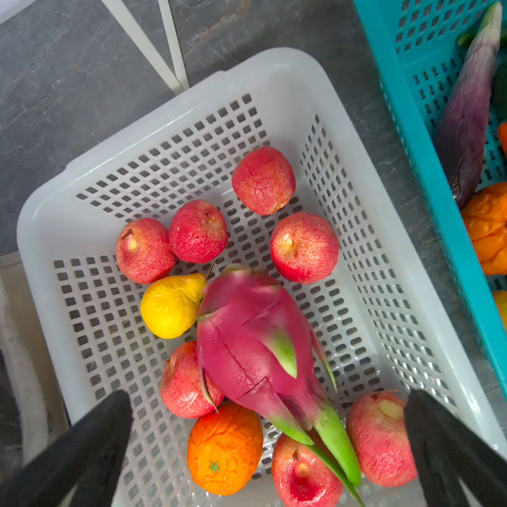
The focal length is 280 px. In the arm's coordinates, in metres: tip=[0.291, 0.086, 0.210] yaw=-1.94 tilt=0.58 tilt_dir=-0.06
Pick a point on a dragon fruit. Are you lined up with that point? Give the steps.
Dragon fruit: pixel (253, 347)
Where the gripper would land: (294, 332)
Offset right in the picture ≈ -0.027 m
Offset up in the picture ≈ -0.007 m
Picture right, in the arm's axes = (cos(yaw), sin(yaw)) = (cos(-1.94), sin(-1.94)) = (-0.361, -0.933)
Picture up, in the arm's axes = (-sin(yaw), cos(yaw)) = (0.933, -0.361)
Move = offset right × picture right + offset up × picture up = -0.027 × (-0.361, -0.933) + (-0.007) × (0.933, -0.361) = (0.003, 0.028) m
Target = tip + move = (0.291, 0.086) + (0.003, 0.028) = (0.294, 0.114) m
Length of the move = √(0.003² + 0.028²) = 0.028 m
Lined up (within 0.02 m)? 0.028 ≥ 0.02, so no
